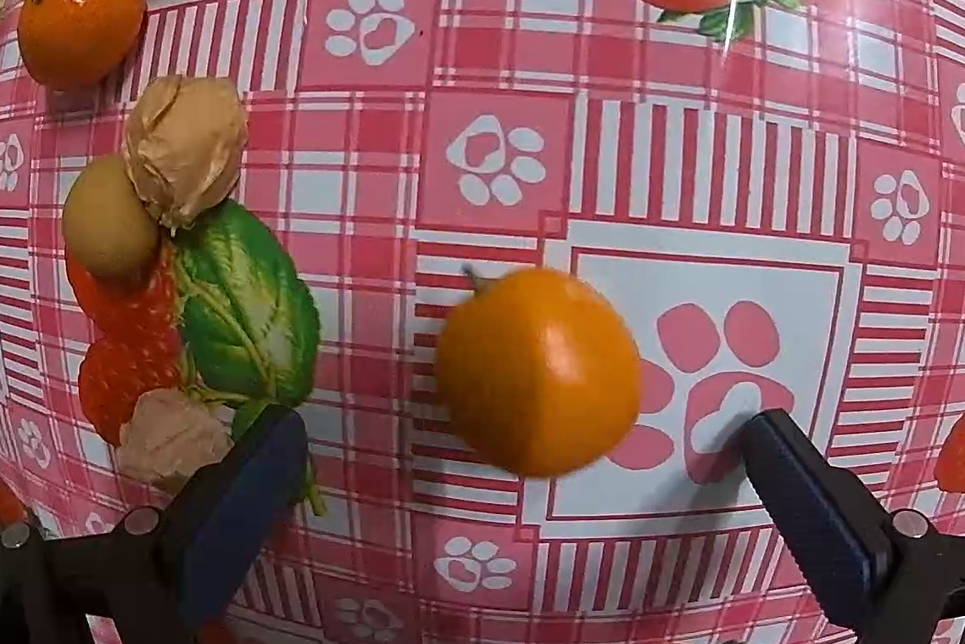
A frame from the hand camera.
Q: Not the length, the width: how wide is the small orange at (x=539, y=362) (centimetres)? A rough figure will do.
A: Probably around 4 cm.
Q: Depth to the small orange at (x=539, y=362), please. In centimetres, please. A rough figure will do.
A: Around 9 cm.
